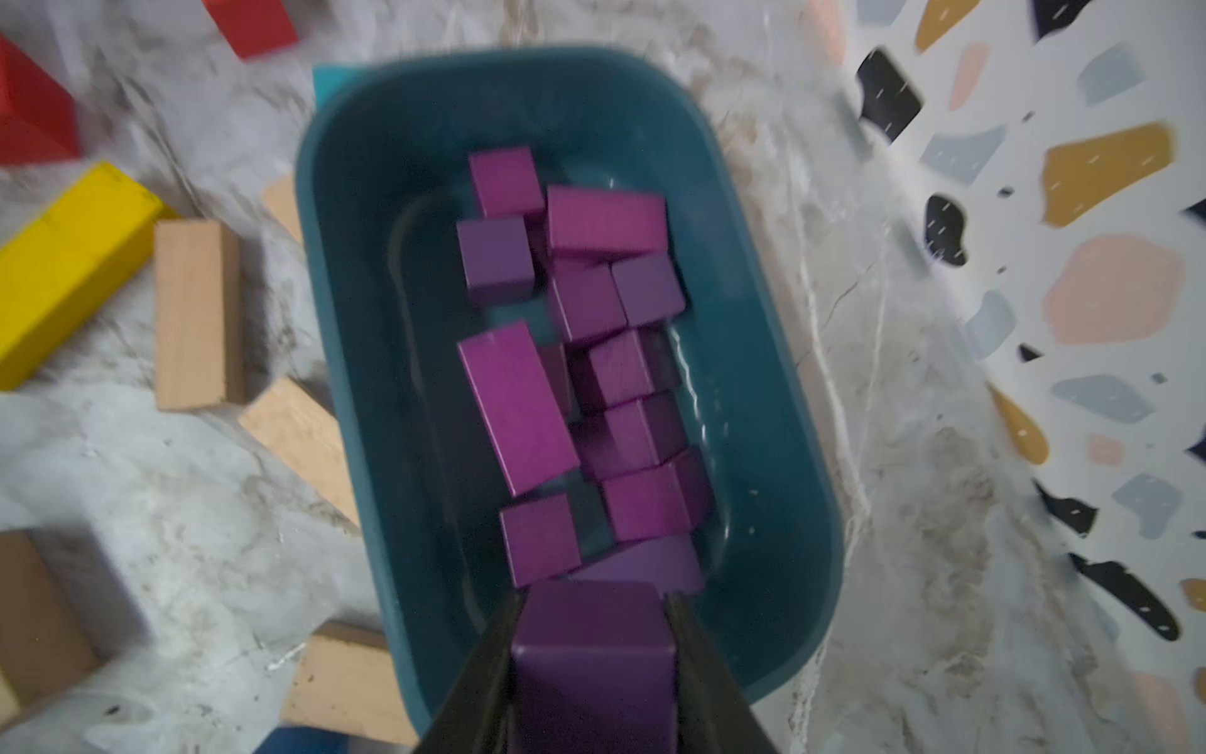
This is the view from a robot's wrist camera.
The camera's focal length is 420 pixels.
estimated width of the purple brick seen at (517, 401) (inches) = 1.1
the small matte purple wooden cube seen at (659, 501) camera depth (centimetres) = 19.8
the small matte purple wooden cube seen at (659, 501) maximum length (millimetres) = 54
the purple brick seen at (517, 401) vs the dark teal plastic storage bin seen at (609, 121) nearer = purple brick
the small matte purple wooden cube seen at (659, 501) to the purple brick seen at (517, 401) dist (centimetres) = 8.2
